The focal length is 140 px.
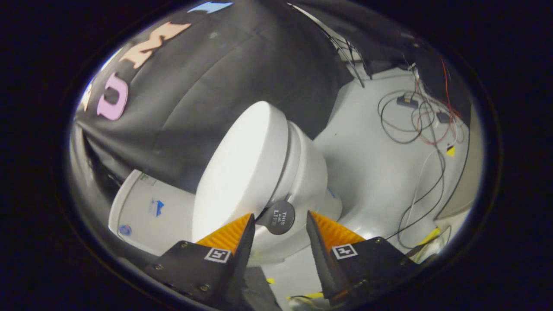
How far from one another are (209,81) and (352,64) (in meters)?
0.868

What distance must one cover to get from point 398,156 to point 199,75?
2.757ft

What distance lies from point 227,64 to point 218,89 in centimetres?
13.3

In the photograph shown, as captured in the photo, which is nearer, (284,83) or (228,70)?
(228,70)

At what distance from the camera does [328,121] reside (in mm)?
757

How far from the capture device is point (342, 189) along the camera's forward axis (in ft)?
1.591

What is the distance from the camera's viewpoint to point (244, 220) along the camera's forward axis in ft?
0.379

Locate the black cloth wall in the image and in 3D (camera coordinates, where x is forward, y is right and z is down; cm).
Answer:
[225, 87], at (47.4, -22.4, -34.8)

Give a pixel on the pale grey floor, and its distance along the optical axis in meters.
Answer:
[367,172], 0.444 meters

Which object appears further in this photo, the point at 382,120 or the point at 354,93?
the point at 354,93

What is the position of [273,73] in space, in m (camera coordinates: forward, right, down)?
(0.500, -0.030, -0.436)

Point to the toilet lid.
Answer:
[242,168]

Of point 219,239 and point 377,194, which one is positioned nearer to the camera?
point 219,239

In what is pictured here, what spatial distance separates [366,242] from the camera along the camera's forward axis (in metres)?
0.062

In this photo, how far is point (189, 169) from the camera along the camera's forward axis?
2.113ft

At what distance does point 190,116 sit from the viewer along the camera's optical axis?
1.640 feet

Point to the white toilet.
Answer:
[302, 181]

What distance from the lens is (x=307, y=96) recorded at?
62.4 centimetres

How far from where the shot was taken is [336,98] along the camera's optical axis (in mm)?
818

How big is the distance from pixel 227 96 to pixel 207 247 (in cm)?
59.8

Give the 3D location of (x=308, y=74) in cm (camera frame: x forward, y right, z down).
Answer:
(56.8, 14.1, -48.9)
